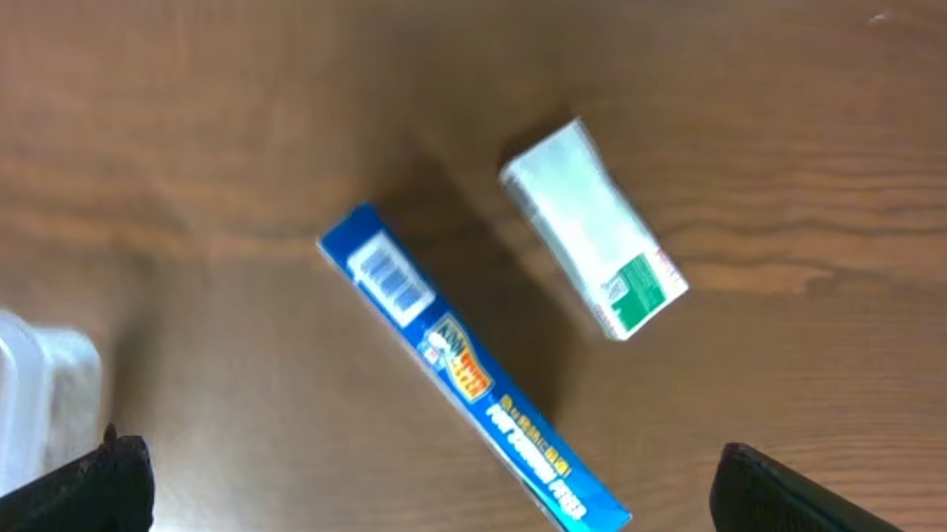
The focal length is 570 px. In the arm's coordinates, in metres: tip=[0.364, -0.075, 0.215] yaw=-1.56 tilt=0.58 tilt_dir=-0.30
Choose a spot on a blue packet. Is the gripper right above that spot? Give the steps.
Blue packet: at (359, 245)
Going straight down, the gripper lands at: (351, 388)
Gap right in the image ≈ -0.004 m
Gap up in the image ≈ 0.062 m
Image right, in the arm's axes = (cos(yaw), sin(yaw)) = (cos(-1.56), sin(-1.56)) = (0.011, -1.000)
Image up, in the arm's axes = (-sin(yaw), cos(yaw)) = (1.000, 0.011)
Move = gap right * image right + gap up * image up = -0.004 * (0.011, -1.000) + 0.062 * (1.000, 0.011) = (0.062, 0.005) m
Target = tip + move = (0.364, -0.075) + (0.062, 0.005) = (0.426, -0.070) m
Length of the move = sqrt(0.062^2 + 0.005^2) = 0.062 m
Lined up (within 0.02 m)? 0.062 >= 0.02, so no
